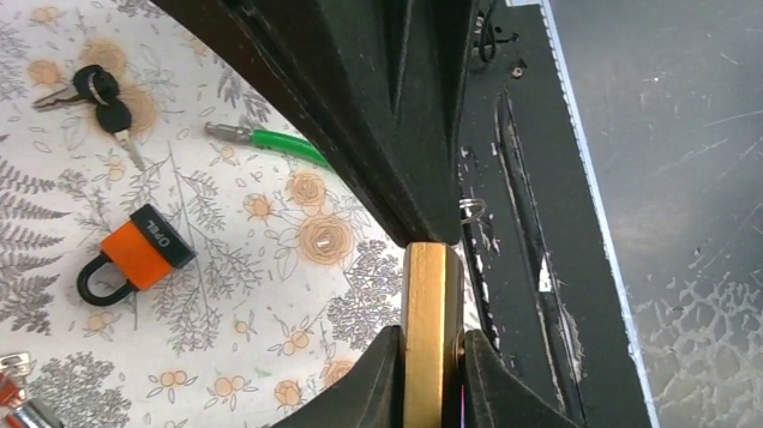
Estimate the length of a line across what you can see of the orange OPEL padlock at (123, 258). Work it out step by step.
Actual size ~ 4.2 cm
Edges: (106, 238), (149, 287)
Apparent size = sqrt((149 - 106)**2 + (287 - 238)**2) = 65 px
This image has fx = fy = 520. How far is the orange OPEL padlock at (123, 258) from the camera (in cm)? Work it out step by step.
Depth = focal length * actual size / apparent size = 520 * 4.2 / 65 = 33.6 cm
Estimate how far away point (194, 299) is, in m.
0.364
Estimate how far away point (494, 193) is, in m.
0.437
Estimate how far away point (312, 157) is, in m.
0.395
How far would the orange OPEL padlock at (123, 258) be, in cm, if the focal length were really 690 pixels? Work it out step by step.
Depth = focal length * actual size / apparent size = 690 * 4.2 / 65 = 44.6 cm
